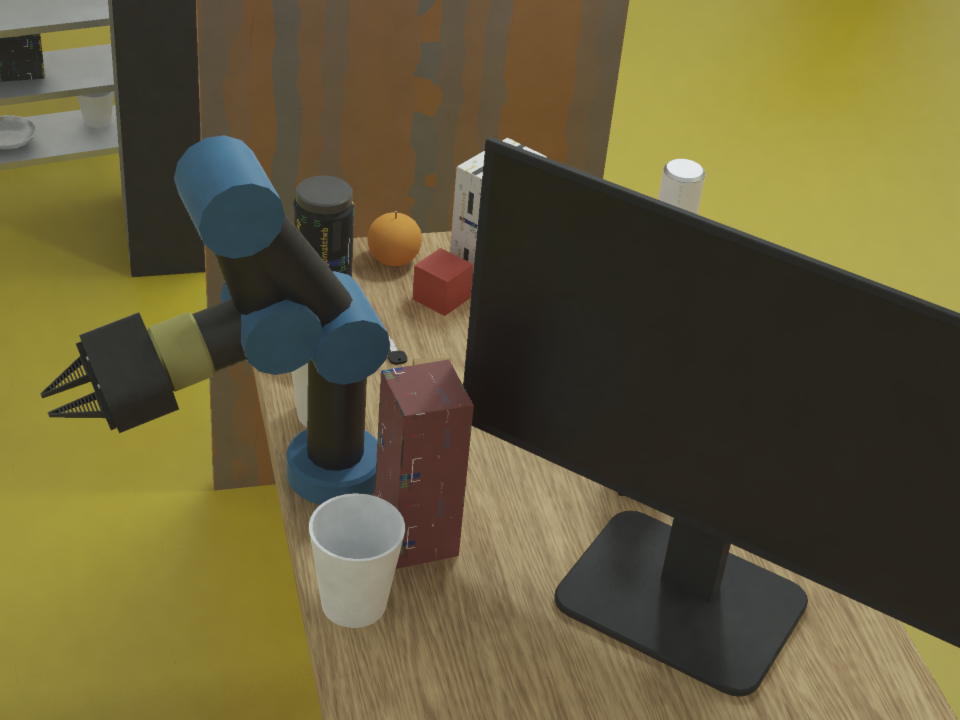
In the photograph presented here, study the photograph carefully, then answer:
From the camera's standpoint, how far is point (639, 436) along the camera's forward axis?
150.9 cm

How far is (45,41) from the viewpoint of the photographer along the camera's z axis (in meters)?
3.829

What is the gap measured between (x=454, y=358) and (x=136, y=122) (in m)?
1.257

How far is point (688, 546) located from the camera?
1.563 meters

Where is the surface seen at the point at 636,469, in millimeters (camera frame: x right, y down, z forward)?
(151, 105, 1533)

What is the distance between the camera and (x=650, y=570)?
1617 millimetres

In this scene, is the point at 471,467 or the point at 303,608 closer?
the point at 303,608

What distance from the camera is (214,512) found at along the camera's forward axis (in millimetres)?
2621

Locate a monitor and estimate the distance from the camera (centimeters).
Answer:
(715, 416), 144.7 centimeters

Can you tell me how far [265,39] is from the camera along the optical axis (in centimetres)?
217.0

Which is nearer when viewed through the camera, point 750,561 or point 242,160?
point 242,160

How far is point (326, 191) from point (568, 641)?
63.8 cm

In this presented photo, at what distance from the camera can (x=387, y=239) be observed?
197.5cm

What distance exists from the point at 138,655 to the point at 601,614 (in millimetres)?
1042

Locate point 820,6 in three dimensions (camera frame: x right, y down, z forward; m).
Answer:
(0.923, -0.959, 4.320)

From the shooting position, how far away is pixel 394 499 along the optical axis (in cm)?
155.7

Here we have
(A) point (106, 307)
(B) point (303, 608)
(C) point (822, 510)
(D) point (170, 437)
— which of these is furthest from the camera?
(A) point (106, 307)

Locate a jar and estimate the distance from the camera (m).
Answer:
[327,219], 1.870 m

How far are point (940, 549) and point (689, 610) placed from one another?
283 mm
